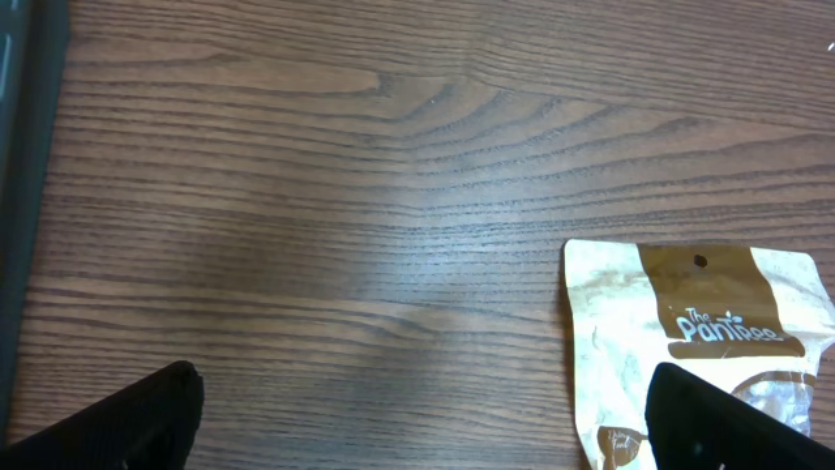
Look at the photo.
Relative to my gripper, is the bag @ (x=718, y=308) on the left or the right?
right
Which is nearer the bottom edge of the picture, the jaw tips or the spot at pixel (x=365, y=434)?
The spot at pixel (x=365, y=434).
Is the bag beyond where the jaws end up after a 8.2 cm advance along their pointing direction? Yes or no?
Yes.
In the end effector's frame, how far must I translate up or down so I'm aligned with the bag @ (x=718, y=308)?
6.3 cm down.
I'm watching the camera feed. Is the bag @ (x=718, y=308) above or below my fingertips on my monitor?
Above.
